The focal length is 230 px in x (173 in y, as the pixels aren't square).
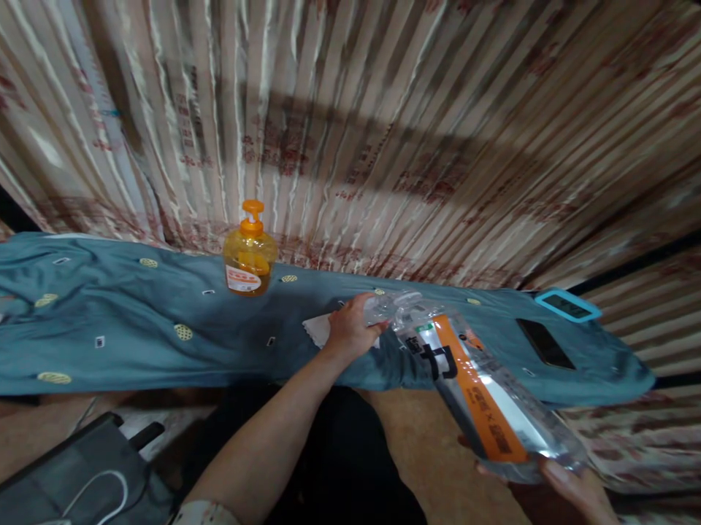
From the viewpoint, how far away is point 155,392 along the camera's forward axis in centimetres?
60.3

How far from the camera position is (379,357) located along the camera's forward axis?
0.465m

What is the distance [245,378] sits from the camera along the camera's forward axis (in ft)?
1.162

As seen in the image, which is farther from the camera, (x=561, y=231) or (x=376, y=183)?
(x=561, y=231)

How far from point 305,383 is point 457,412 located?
158mm

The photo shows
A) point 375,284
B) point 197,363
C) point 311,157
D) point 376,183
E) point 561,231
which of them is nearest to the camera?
point 197,363

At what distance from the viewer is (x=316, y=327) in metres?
0.464

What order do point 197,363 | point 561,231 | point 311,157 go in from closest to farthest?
1. point 197,363
2. point 311,157
3. point 561,231

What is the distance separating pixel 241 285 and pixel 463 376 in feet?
1.325

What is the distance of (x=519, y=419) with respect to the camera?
0.717 ft

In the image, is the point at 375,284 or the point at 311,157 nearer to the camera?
the point at 375,284

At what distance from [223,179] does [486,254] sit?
4.241 feet

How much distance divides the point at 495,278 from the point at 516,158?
30.01 inches

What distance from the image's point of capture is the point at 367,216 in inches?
42.08

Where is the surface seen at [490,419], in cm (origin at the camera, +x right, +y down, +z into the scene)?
(12.4, 18.7, 22.3)

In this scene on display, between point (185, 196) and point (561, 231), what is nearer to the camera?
point (185, 196)

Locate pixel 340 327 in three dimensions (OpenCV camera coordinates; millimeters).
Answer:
(-16, 124, 329)

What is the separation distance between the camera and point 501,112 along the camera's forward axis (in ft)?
2.567

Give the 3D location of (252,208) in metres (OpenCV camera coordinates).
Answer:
(-0.137, -0.099, 0.312)

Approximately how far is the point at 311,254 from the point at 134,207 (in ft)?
2.516

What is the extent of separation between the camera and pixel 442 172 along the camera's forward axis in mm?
917

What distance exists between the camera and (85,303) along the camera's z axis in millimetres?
359

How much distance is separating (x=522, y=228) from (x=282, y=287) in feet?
3.958
